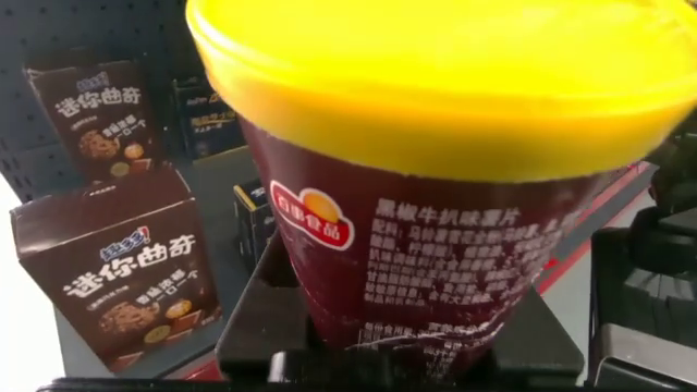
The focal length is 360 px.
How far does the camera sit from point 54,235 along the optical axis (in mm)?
183

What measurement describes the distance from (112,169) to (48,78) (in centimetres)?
10.6

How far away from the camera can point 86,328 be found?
0.222m

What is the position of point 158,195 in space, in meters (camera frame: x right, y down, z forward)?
(-0.114, -0.002, 0.213)

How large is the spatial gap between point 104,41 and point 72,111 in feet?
0.260

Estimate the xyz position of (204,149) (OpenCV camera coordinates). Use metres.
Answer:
(-0.181, -0.062, 0.446)

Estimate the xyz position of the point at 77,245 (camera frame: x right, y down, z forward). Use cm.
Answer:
(-14.3, 2.5, 18.6)

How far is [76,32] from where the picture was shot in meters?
0.335

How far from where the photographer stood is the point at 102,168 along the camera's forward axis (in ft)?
1.239

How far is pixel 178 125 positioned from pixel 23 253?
282mm

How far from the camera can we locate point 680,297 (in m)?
0.400

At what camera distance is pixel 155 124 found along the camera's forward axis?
0.387 metres

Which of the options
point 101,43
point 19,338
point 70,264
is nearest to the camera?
point 70,264

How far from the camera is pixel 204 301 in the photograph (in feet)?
0.927

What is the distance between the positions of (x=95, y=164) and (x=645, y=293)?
627 mm

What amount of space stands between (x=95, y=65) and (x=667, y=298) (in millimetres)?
645

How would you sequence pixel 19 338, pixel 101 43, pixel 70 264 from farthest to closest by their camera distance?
pixel 101 43 > pixel 19 338 > pixel 70 264

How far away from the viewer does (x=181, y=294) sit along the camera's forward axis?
0.261m

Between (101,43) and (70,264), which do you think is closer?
(70,264)

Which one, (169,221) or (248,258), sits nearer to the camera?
(169,221)

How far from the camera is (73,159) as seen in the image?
0.354 m

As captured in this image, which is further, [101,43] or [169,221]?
[101,43]

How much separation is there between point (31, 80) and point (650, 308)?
65.7 centimetres
